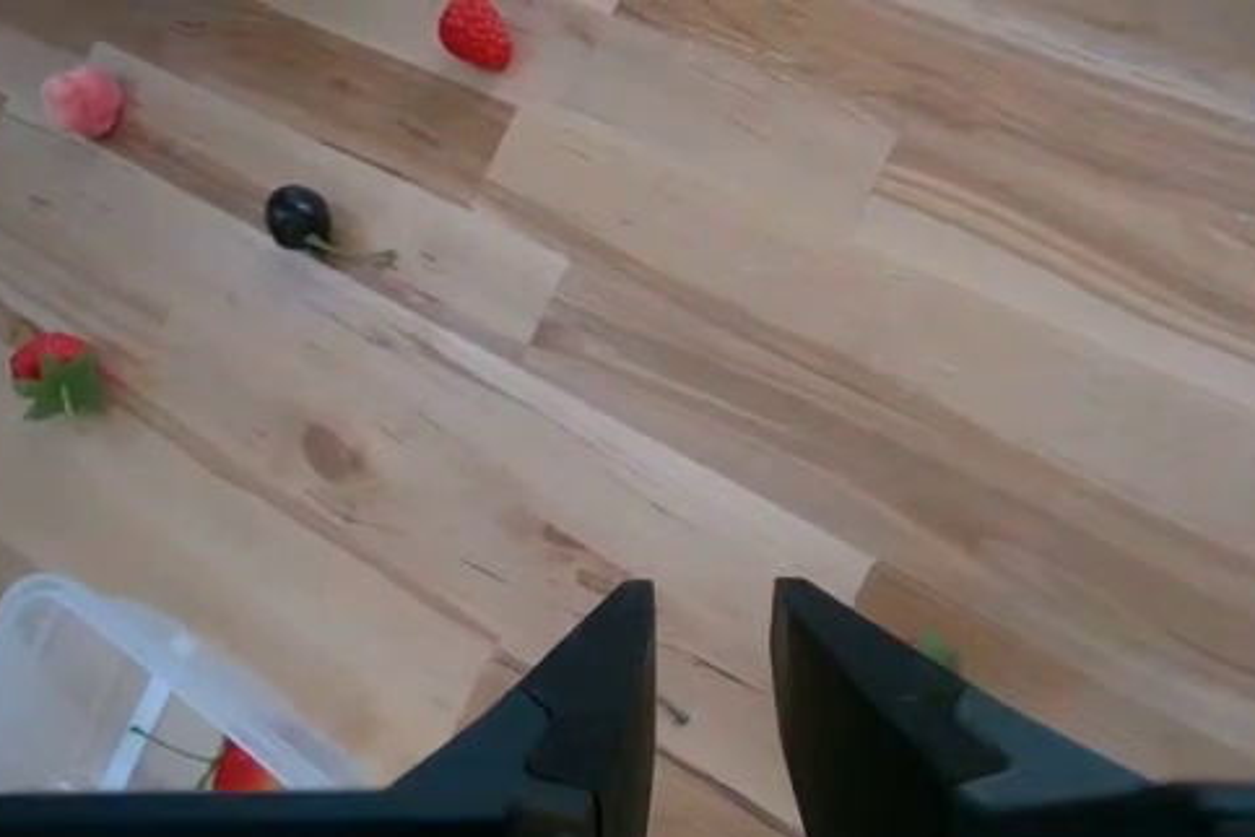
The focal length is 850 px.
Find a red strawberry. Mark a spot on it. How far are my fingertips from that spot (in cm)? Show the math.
Where the fingertips would meet: pixel (726, 616), depth ≈ 10.9 cm
Red strawberry: pixel (484, 48), depth ≈ 31.7 cm
Forward = object depth - fingertip depth = 31.7 - 10.9 = 20.8 cm
Right of the fingertips ≈ -7.1 cm
Down from the fingertips ≈ -17.8 cm
Total distance = sqrt(forward^2 + right^2 + down^2) = sqrt(20.8^2 + (-7.1)^2 + (-17.8)^2) = 28.3 cm
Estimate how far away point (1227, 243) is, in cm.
24.6
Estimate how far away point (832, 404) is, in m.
0.28
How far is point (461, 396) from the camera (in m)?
0.32
